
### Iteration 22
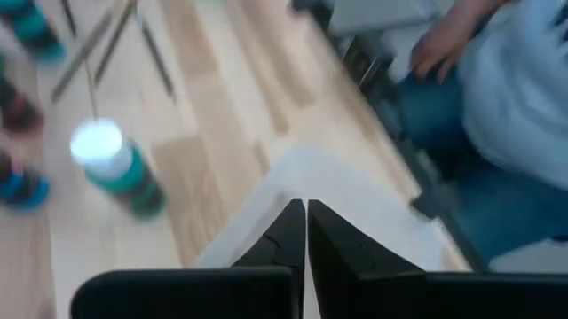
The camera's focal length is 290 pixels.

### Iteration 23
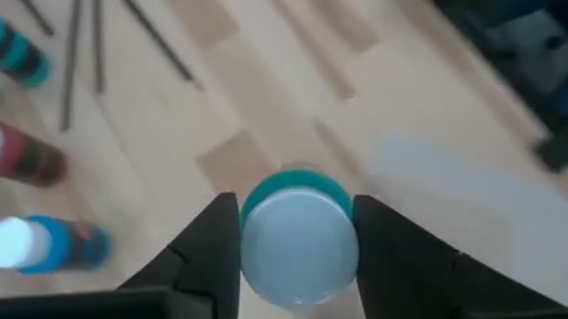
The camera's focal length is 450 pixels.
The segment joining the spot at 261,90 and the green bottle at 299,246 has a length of 0.263 meters.
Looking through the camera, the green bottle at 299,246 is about 0.098 meters away.
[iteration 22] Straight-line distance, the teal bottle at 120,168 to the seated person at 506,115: 0.641 meters.
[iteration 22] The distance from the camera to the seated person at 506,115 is 0.539 meters.
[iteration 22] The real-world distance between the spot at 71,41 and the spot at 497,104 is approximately 0.684 meters.
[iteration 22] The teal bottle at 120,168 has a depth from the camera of 0.168 meters.
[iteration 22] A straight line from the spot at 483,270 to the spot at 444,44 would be 0.497 meters long.
